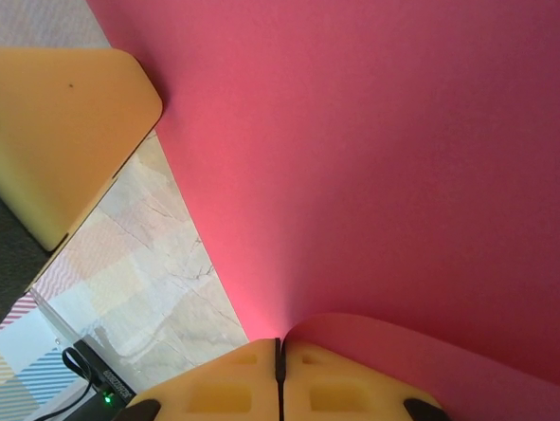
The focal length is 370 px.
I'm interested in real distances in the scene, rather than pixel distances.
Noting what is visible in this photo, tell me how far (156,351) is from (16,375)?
53.0 cm

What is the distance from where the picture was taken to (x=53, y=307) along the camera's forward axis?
0.448 m

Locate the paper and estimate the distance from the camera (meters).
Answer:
[374, 152], 0.056 meters

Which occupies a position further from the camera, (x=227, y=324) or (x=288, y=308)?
(x=227, y=324)

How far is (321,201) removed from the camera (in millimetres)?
68

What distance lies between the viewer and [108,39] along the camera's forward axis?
88 mm

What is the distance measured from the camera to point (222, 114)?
0.074 m

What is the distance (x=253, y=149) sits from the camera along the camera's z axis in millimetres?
73

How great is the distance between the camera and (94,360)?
0.379 metres

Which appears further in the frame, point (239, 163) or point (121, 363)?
point (121, 363)

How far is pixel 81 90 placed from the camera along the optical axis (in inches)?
2.66

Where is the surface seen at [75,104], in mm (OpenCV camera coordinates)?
(-37, -19, 66)

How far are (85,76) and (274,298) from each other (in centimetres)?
6.3

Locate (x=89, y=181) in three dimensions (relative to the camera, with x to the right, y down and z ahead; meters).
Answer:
(-0.034, -0.005, 0.067)

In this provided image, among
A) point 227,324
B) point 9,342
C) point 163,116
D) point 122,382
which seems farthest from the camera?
point 9,342

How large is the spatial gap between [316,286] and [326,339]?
0.040ft

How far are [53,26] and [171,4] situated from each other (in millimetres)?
58

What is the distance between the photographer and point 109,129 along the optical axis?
0.071 metres
